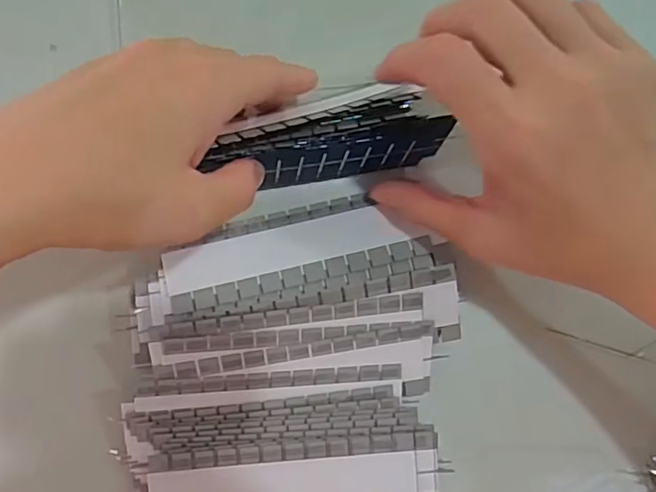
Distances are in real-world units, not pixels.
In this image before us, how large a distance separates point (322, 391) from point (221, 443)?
0.173 feet

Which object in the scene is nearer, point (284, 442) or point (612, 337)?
point (284, 442)

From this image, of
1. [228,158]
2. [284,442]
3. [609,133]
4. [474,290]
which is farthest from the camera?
[474,290]

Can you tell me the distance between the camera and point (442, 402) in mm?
281

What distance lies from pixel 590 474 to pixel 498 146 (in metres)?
0.18

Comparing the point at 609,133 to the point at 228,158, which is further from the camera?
the point at 228,158

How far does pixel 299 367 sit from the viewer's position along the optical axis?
0.27 metres

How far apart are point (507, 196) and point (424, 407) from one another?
0.11 m

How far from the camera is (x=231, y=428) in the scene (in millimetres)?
263

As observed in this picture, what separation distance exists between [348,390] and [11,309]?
0.558 ft

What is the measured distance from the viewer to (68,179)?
0.17 meters

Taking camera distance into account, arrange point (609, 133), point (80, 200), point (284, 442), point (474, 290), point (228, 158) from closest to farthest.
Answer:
1. point (80, 200)
2. point (609, 133)
3. point (228, 158)
4. point (284, 442)
5. point (474, 290)

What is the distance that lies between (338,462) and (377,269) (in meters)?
0.09

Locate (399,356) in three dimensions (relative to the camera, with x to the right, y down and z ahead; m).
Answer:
(0.034, 0.053, 0.274)

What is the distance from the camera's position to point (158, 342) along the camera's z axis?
25.2 cm

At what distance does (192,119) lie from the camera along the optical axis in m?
0.20

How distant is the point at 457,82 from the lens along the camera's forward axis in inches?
8.47

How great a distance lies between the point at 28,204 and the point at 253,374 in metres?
0.14

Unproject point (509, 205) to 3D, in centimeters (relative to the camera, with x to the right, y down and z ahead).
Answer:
(6.9, -1.5, 22.6)

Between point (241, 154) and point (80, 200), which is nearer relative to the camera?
point (80, 200)

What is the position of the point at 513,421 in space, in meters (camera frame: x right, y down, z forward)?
(0.091, 0.087, 0.290)

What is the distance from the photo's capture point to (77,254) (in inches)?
10.94

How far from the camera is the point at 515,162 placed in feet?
0.71
